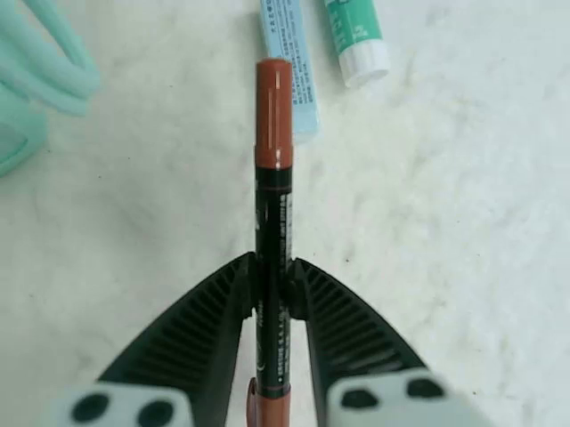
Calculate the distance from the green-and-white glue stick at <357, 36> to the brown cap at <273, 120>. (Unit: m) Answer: 0.096 metres
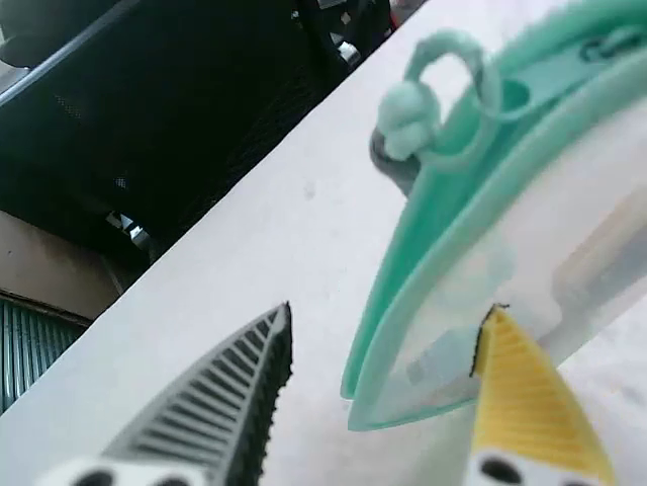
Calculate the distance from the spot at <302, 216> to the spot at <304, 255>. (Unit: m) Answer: 0.051 metres
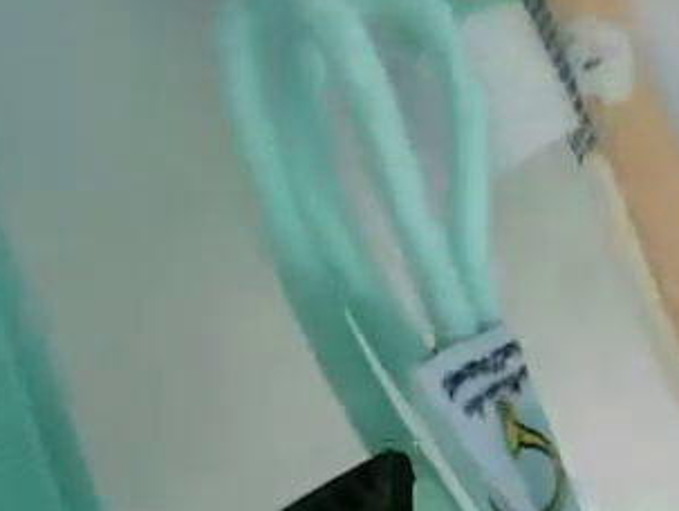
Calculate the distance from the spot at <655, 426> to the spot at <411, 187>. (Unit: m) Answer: 0.125 metres
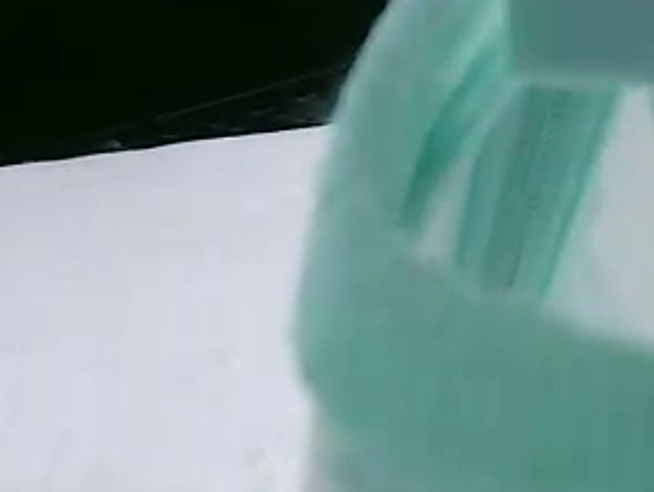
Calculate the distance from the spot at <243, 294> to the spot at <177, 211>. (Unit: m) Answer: 0.067 metres
